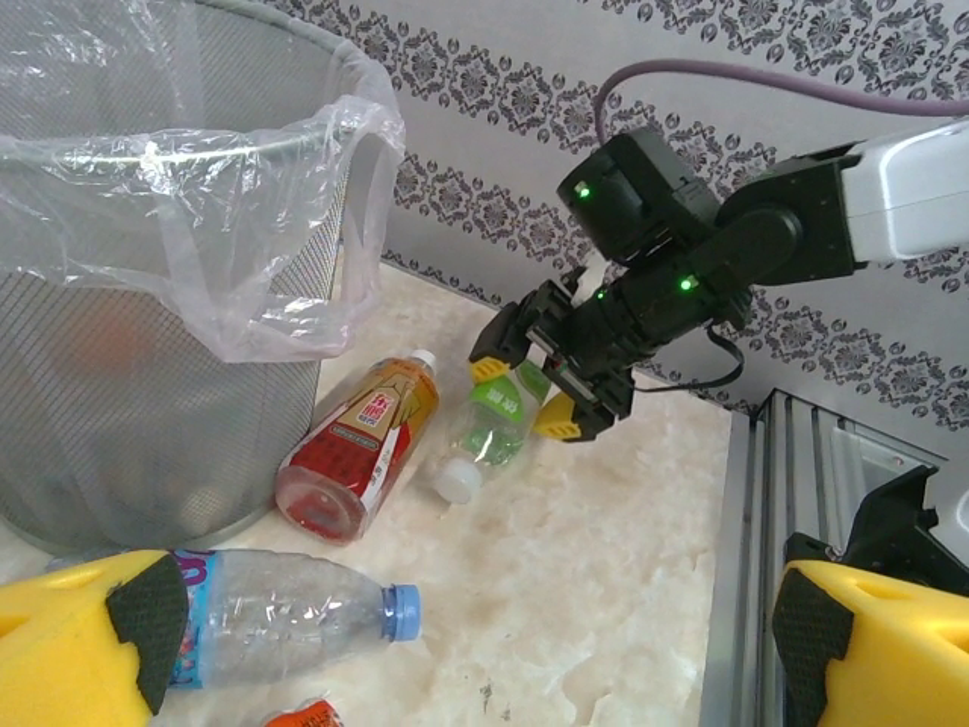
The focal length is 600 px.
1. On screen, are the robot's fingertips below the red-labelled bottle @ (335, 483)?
Yes
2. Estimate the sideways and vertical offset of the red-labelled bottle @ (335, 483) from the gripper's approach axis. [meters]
Left by 0.090 m, down by 0.157 m
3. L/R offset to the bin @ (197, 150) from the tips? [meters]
Left by 0.096 m
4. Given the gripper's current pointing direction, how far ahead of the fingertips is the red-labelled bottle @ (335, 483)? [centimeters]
23.4 cm
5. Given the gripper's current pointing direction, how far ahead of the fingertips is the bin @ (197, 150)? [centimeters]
14.2 cm
